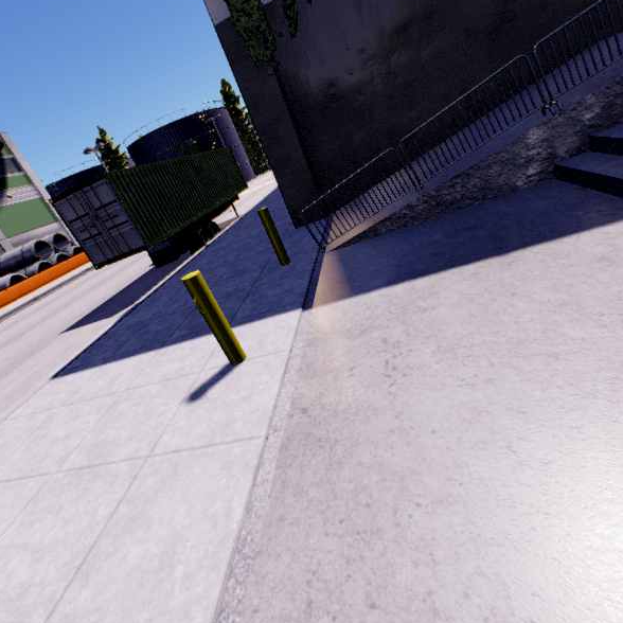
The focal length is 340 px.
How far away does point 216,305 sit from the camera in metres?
3.82

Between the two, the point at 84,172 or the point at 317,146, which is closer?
the point at 317,146

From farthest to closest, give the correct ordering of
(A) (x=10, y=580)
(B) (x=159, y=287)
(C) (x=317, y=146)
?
(B) (x=159, y=287) → (C) (x=317, y=146) → (A) (x=10, y=580)

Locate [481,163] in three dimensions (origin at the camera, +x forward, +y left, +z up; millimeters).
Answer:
(5651, -2810, 2451)

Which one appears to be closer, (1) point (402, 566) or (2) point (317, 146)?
(1) point (402, 566)

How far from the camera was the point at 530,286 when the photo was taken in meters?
3.38

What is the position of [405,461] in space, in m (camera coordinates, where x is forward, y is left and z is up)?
(2.25, -0.61, -0.98)

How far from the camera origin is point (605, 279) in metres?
3.07

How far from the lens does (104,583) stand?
2.23m

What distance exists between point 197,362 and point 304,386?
1.90m

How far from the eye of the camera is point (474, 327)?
3.15m

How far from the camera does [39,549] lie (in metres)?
2.69

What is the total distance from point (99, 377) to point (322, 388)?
4.15 meters

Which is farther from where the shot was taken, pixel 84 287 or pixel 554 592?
pixel 84 287

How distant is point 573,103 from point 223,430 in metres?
6.70

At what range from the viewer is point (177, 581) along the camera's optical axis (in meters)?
2.07

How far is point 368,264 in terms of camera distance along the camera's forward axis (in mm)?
5409

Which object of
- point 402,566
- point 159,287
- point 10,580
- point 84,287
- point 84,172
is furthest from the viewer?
point 84,172

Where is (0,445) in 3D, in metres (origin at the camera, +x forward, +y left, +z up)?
(4.56, 4.27, -1.84)

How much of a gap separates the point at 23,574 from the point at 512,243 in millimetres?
5719

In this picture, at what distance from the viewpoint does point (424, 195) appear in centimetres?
599

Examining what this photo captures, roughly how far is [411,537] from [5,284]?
3629 cm

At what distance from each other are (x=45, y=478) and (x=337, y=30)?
9.84m
